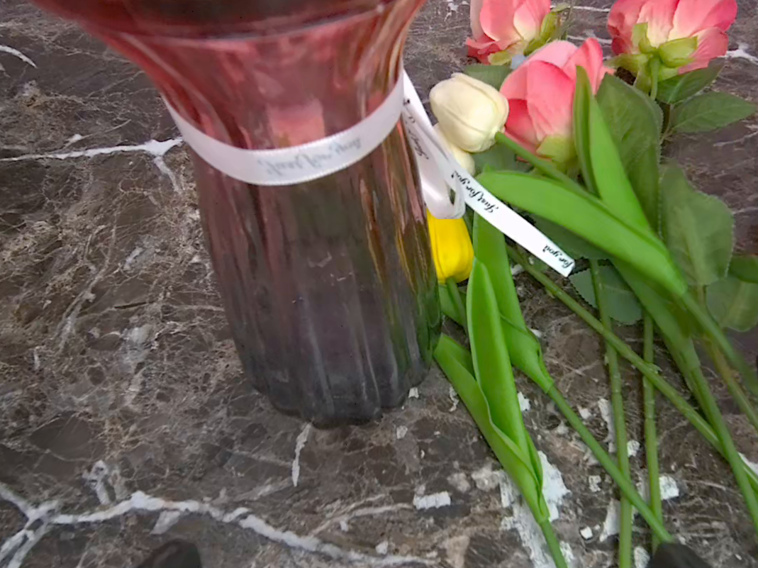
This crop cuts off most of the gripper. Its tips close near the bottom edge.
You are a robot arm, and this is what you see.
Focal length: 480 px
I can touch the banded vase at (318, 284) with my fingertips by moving 3.3 cm to the left, 2.4 cm up and 7.3 cm forward.
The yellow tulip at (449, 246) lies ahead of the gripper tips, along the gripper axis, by 18.3 cm.
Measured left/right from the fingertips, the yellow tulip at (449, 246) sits 1.4 cm to the right.
